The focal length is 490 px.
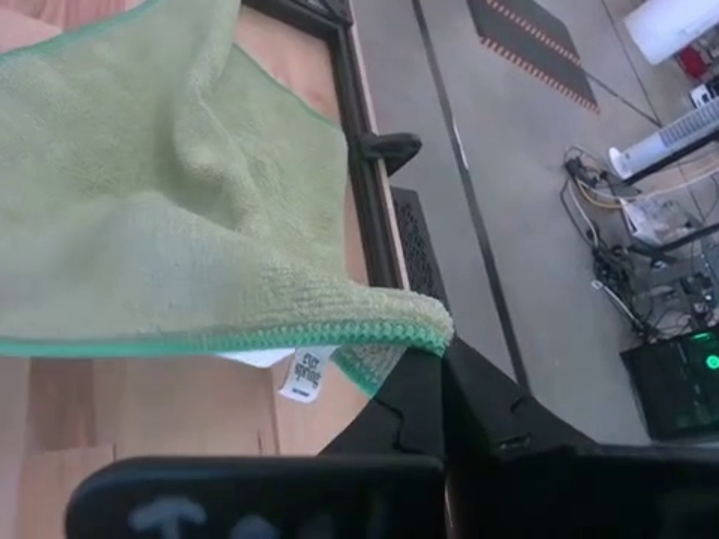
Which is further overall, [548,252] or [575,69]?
[575,69]

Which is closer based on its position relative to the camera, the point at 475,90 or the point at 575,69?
the point at 475,90

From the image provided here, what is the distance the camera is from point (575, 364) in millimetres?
2125

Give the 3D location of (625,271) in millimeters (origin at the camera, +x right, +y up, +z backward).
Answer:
(1543, -13, -2737)

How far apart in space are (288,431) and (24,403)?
5.61 inches

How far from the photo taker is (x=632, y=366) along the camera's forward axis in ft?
7.717

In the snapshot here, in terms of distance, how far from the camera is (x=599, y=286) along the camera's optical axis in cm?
256.1

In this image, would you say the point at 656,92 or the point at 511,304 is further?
the point at 656,92

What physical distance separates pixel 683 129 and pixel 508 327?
2.055 metres

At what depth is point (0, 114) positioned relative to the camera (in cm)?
27.8

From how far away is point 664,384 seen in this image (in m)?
2.235

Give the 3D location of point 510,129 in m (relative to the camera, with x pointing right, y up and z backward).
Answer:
(0.840, 0.779, -2.668)

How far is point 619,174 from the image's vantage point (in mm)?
3276

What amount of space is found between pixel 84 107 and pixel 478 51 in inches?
115.80

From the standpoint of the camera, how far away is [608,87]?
12.954ft

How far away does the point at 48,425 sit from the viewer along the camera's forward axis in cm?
24.1

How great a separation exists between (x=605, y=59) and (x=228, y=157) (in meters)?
4.848
